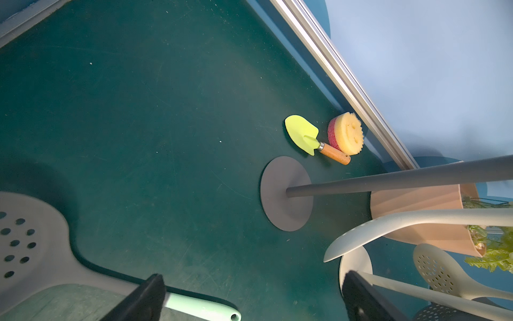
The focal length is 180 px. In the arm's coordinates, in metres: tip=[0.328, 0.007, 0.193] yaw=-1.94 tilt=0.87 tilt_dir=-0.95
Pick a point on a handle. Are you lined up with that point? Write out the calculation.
Handle: at (328, 151)
Where the gripper would land if lowered straight down: (180, 240)
Error right in the image ≈ 0.295 m
Error up in the image ≈ 0.165 m
Image right, in the arm's axes = (cos(yaw), sin(yaw)) = (cos(-1.94), sin(-1.94)) = (-0.361, -0.933)
Image up, in the arm's axes = (-sin(yaw), cos(yaw)) = (0.933, -0.361)
Move = error right × image right + error up × image up = 0.295 × (-0.361, -0.933) + 0.165 × (0.933, -0.361) = (0.047, -0.335) m
New position = tip + move = (0.328, 0.007) + (0.047, -0.335) = (0.375, -0.328) m
Length of the move = √(0.047² + (-0.335)²) = 0.338 m
Lined up (within 0.02 m)? 0.338 ≥ 0.02, so no
